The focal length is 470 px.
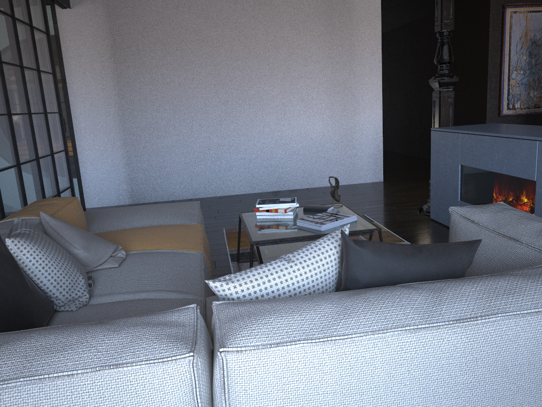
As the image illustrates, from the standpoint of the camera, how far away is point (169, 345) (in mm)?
1018

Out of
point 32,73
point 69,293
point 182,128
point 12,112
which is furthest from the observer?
point 182,128

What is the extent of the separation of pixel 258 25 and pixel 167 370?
5.47 m

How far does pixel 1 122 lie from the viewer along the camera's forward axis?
3325mm

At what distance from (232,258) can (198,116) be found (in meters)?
2.86

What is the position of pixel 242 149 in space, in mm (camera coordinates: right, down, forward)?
(-374, -737, 6092)

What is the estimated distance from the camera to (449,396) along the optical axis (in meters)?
1.06

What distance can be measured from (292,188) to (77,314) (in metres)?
4.67

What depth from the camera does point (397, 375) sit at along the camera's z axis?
3.44 ft

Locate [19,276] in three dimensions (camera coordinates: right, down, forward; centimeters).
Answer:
(-89, 25, 167)

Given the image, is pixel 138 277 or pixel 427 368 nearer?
pixel 427 368

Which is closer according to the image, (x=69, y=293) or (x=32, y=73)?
(x=69, y=293)

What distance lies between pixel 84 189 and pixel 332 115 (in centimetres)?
332

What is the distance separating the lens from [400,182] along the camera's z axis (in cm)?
633

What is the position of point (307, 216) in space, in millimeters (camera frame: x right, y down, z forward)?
(242, 65, 3084)

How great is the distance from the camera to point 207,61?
19.1 ft

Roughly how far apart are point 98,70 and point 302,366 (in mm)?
5469

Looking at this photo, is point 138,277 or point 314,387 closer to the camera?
point 314,387

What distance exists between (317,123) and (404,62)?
3694 millimetres

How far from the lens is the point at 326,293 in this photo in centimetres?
124

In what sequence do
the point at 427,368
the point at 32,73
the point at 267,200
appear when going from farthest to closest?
the point at 32,73
the point at 267,200
the point at 427,368

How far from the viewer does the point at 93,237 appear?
90.8 inches

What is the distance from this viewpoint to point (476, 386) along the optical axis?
1.07 meters
